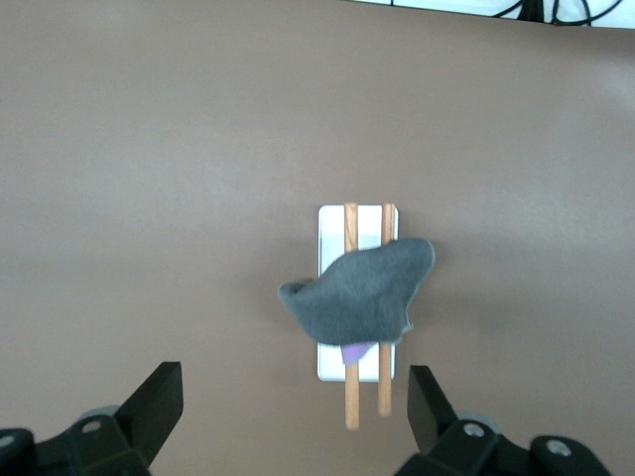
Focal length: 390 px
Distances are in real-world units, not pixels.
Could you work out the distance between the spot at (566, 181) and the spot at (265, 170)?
Around 0.409m, point to point.
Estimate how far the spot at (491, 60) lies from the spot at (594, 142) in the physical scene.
About 0.178m.
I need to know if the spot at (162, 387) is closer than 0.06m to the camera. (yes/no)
No.
